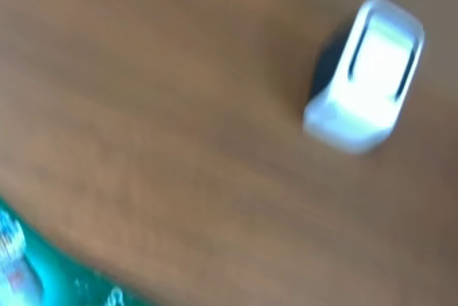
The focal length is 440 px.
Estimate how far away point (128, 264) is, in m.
0.385
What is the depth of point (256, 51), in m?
0.498
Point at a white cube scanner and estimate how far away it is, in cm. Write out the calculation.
Pixel: (369, 55)
Edge pixels: (336, 146), (389, 2)
Apparent size = sqrt((389 - 336)^2 + (146 - 2)^2) = 153 px
True size: about 16.0 cm
Depth = focal length * true size / apparent size = 440 * 16.0 / 153 = 46.0 cm
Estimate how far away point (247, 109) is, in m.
0.472
